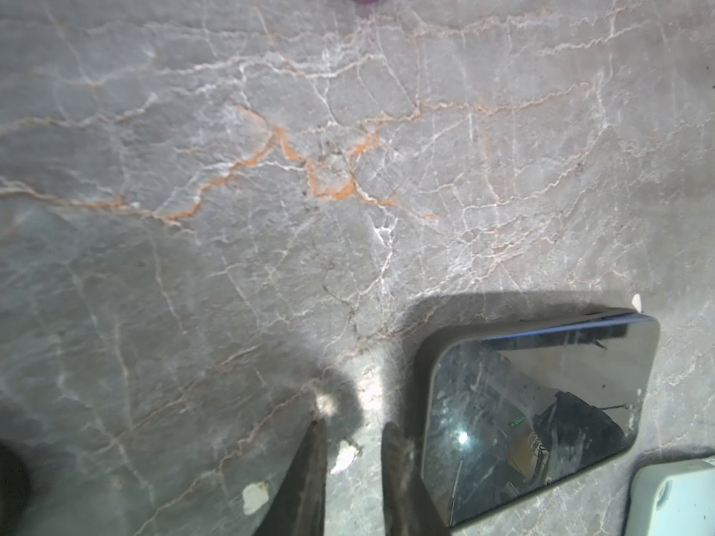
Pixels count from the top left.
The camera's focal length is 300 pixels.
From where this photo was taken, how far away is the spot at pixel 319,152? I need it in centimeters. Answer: Approximately 9.4 centimeters.
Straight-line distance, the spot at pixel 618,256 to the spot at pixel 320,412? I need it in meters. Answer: Approximately 0.179 meters.
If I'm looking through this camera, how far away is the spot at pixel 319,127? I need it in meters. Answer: Approximately 0.094 meters.
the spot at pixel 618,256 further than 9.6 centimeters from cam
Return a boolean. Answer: True
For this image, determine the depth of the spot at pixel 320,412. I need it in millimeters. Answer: Approximately 99 millimeters.
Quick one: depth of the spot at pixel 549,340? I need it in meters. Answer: Approximately 0.126 meters.
